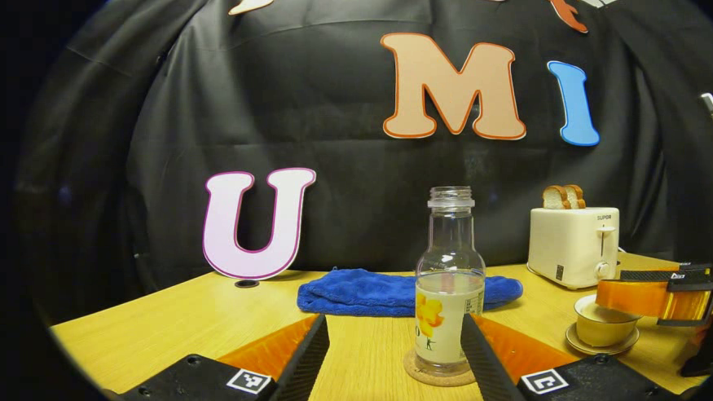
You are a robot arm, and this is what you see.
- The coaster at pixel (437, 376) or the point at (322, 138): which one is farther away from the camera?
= point at (322, 138)
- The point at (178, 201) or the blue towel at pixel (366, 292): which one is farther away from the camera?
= point at (178, 201)
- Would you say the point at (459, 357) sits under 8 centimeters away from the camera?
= no
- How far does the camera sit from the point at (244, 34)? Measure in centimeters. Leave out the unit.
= 58.3
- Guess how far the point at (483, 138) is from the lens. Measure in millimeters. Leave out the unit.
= 539
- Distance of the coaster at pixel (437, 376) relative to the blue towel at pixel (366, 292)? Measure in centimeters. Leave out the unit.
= 21.3
